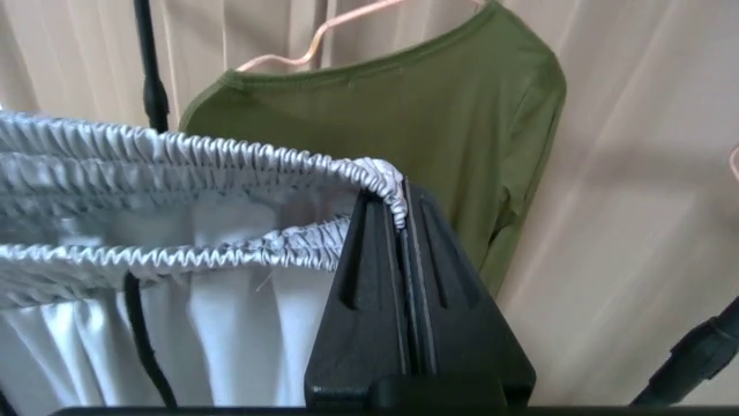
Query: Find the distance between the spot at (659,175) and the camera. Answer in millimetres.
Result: The camera is 487 millimetres from the spot at (659,175).
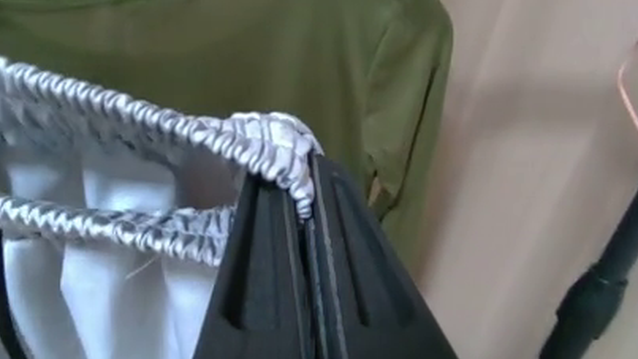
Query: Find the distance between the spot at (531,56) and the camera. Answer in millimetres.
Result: The camera is 553 millimetres from the spot at (531,56).
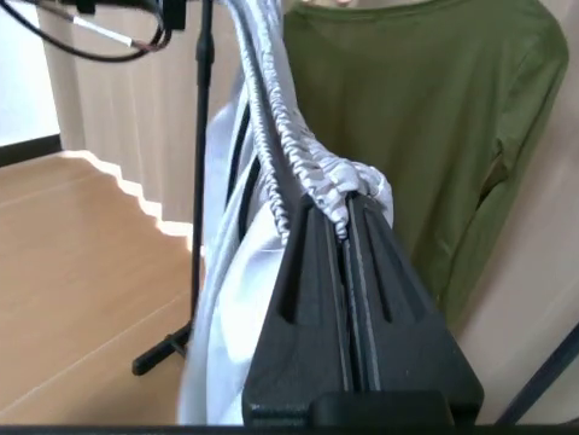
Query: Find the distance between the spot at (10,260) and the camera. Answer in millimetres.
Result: The camera is 1204 millimetres from the spot at (10,260).
